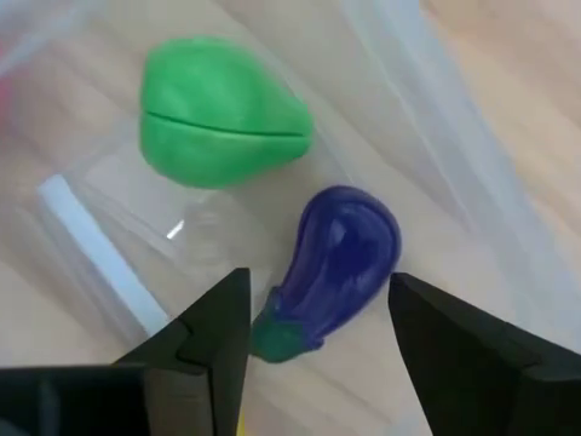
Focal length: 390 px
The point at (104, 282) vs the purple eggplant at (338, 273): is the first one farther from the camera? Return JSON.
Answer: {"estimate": true}
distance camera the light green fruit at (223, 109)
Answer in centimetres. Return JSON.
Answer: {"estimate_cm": 12.2}
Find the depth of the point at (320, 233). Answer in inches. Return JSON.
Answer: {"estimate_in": 5.2}
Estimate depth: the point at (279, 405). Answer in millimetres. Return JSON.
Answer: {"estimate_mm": 183}
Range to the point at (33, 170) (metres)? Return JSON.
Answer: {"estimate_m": 0.171}
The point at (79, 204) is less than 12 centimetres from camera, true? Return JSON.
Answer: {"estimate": false}
